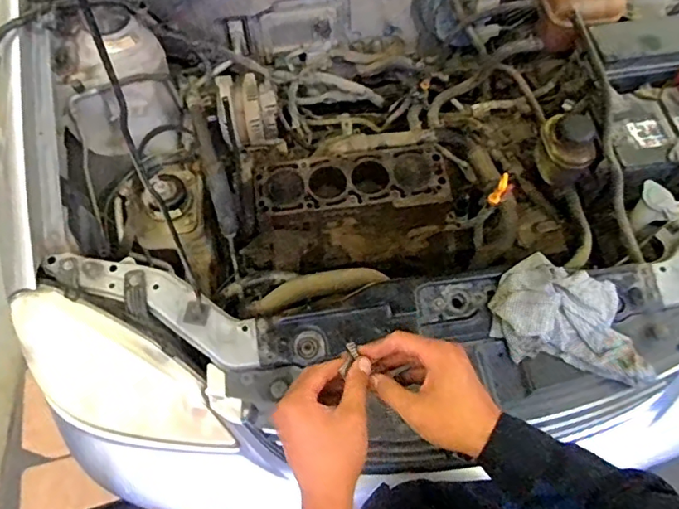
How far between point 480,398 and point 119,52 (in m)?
0.939

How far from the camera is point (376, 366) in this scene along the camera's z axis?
0.566 m

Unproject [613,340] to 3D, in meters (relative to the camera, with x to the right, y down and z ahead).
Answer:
(0.435, 0.136, 0.865)

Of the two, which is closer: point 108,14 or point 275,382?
point 275,382

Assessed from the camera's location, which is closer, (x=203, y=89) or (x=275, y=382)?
(x=275, y=382)

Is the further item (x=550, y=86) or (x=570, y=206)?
(x=550, y=86)

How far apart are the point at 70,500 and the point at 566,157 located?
1552 millimetres

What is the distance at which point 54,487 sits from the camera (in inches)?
59.77

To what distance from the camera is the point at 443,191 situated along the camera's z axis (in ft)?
3.888

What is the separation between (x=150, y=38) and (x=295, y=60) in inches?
15.30

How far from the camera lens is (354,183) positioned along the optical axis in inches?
46.22

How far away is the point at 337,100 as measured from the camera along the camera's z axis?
138.2 centimetres

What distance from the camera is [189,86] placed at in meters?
1.248

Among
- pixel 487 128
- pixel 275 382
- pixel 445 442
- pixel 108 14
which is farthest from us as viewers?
pixel 487 128

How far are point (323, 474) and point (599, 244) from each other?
1000mm

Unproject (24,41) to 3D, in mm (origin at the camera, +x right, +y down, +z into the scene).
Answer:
(-590, -398, 1001)

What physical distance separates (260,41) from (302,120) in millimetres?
215

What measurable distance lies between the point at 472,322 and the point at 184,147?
745mm

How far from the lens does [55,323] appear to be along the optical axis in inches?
32.98

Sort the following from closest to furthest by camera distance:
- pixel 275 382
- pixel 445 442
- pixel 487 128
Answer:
1. pixel 445 442
2. pixel 275 382
3. pixel 487 128

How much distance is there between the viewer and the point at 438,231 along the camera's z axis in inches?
47.29

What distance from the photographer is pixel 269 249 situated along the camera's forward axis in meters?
1.152

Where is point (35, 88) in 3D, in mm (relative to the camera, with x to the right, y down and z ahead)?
(-564, -308, 991)
